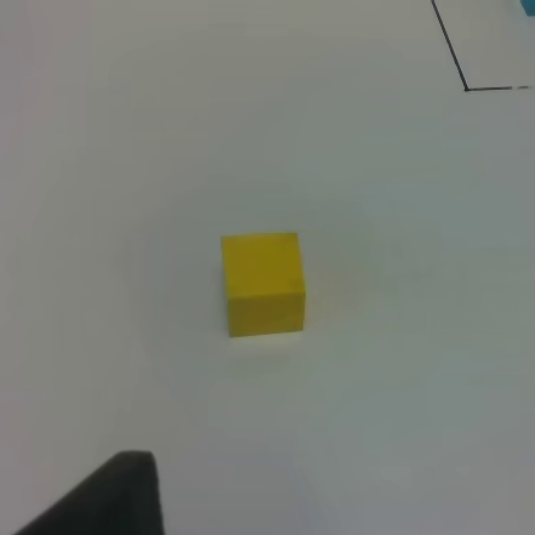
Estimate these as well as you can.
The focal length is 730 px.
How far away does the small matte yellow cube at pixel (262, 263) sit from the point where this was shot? 0.369 m or so.
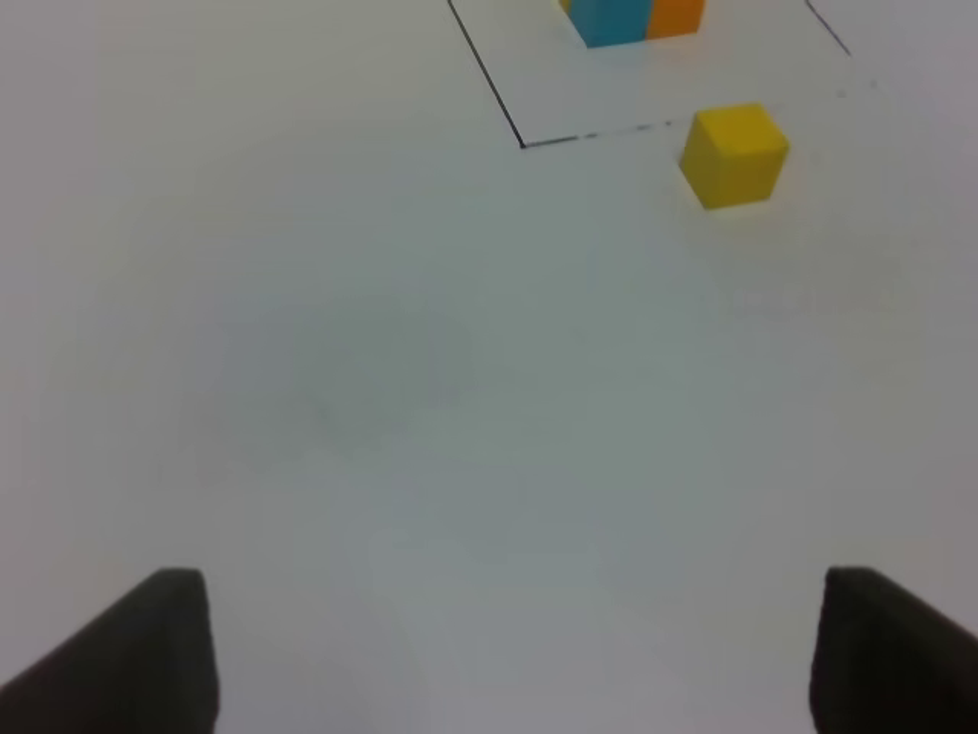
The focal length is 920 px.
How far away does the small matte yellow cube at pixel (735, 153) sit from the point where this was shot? 0.491 m or so.
